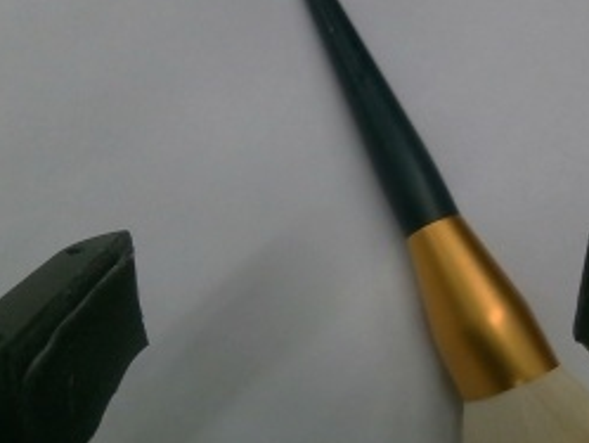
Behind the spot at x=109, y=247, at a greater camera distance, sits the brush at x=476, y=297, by 0.044 meters.
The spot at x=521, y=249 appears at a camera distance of 0.160 meters.
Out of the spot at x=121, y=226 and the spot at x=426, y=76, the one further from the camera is the spot at x=426, y=76.
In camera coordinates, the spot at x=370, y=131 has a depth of 0.155 meters.
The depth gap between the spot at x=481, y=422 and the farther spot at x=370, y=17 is 0.052 meters.
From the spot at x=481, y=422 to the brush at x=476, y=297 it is 0.031 meters.
